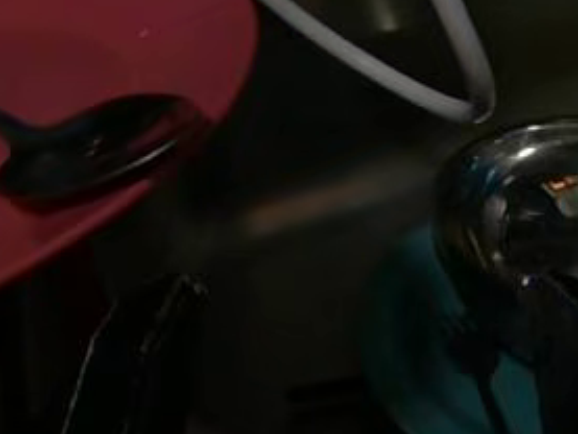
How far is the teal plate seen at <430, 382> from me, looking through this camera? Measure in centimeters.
38.9 cm.
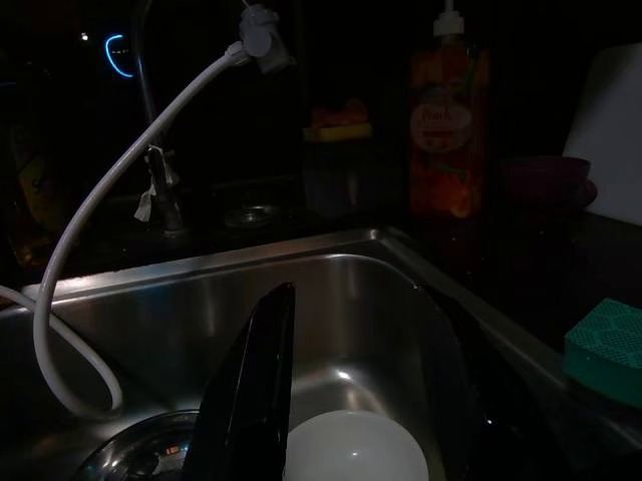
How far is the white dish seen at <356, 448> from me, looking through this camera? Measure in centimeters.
39.9 cm.
